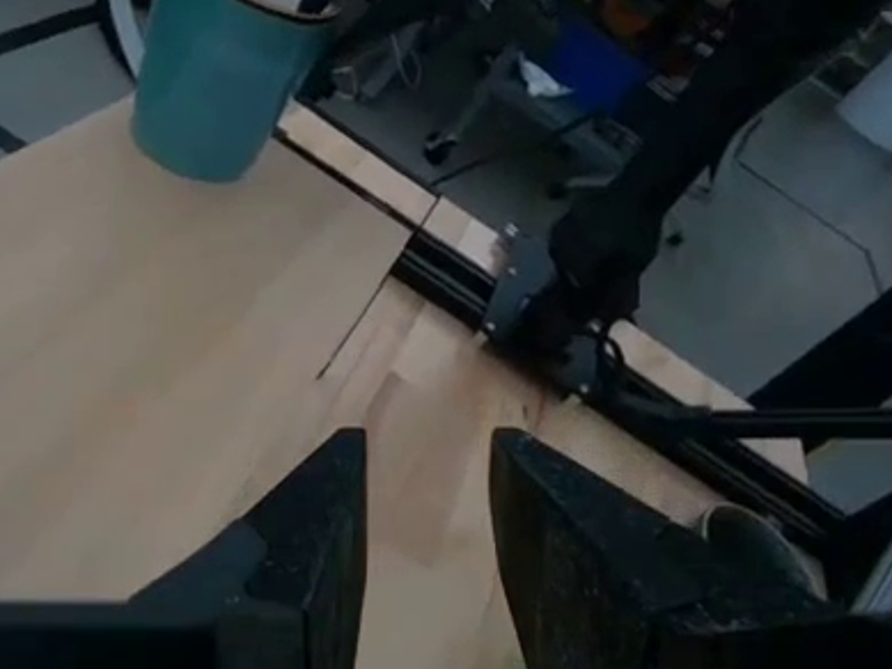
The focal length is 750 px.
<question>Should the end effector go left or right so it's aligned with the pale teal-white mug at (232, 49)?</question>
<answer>Left.</answer>
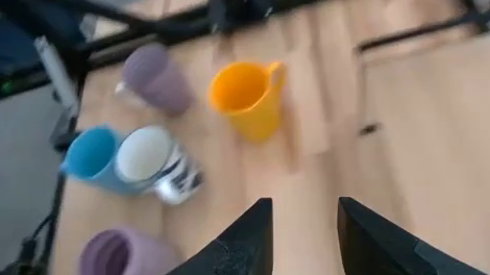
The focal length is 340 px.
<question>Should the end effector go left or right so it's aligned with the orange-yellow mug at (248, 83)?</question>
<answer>Left.</answer>
